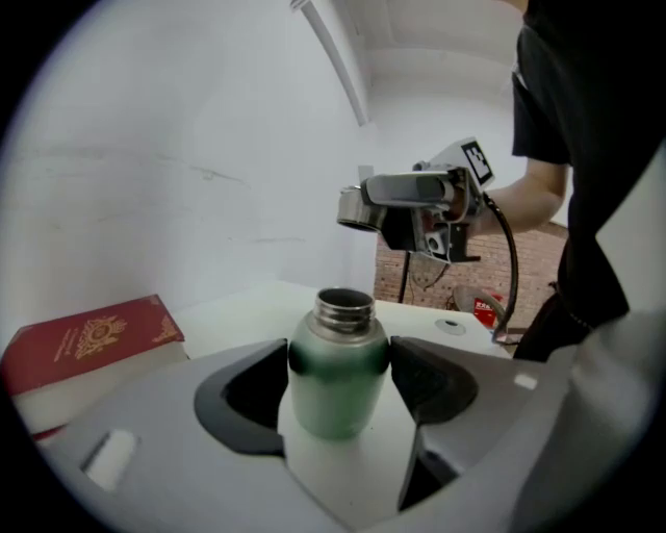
the surface at <437, 145> vs the surface at <337, 367> nearer: surface at <337, 367>
the green bottle at <336, 380> distance to camera (mm): 89
the surface at <405, 128>-the surface at <262, 356> closer to camera: surface at <262, 356>
